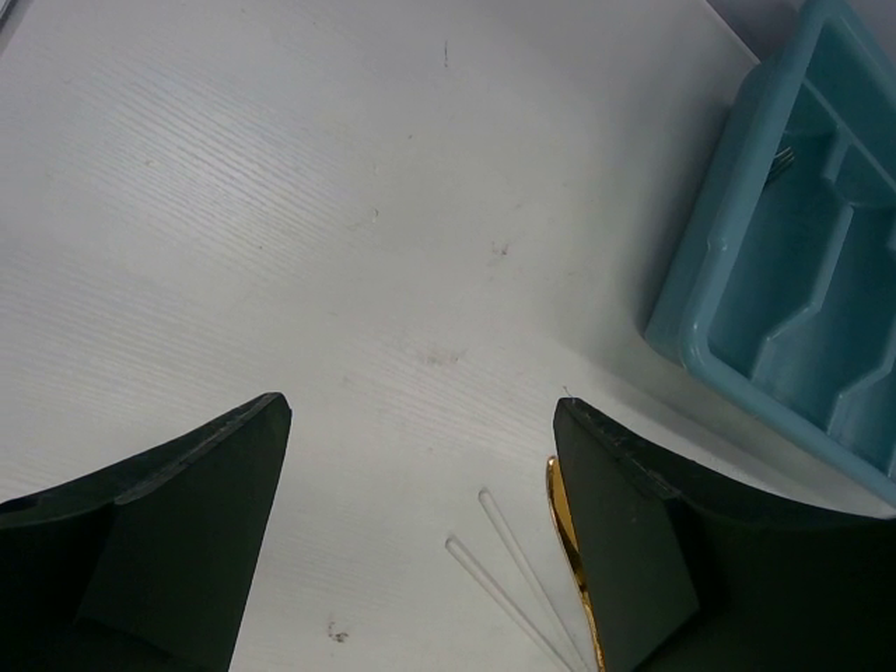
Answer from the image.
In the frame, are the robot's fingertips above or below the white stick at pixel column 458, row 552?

above

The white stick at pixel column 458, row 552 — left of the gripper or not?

no

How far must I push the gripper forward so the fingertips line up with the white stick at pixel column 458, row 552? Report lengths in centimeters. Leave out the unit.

4.8

